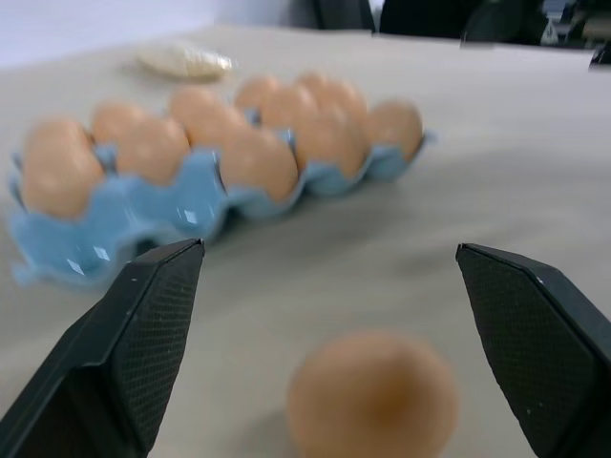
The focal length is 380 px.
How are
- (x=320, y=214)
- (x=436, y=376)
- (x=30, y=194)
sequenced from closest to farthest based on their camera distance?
(x=436, y=376), (x=30, y=194), (x=320, y=214)

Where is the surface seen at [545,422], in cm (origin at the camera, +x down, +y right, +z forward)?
(3.5, 4.3, 6.6)

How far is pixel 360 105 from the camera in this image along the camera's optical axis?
0.265 metres

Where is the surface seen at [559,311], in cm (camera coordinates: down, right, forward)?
(1.4, 4.4, 6.4)

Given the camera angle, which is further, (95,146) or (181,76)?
(181,76)

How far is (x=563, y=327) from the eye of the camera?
6.2cm

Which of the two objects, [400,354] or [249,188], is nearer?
[400,354]

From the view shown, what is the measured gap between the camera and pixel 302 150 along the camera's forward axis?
0.736 ft

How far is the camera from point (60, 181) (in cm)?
18.1

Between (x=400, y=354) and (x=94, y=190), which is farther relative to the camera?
(x=94, y=190)

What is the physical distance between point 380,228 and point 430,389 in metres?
0.122

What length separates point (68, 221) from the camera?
179 mm

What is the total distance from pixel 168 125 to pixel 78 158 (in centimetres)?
4.8

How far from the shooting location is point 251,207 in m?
0.199

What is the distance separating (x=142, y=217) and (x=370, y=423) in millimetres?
143

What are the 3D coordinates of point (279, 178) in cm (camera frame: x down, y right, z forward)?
(-2.7, -1.3, 19.5)

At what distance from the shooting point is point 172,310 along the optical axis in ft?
0.257

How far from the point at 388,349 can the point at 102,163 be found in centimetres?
17.8

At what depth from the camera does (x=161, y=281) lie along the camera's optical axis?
0.073 meters

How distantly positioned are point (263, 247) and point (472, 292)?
124 mm

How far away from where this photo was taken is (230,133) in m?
0.214

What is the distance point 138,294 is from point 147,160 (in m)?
0.148

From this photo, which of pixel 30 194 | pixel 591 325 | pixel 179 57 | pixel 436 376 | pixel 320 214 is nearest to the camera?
pixel 591 325
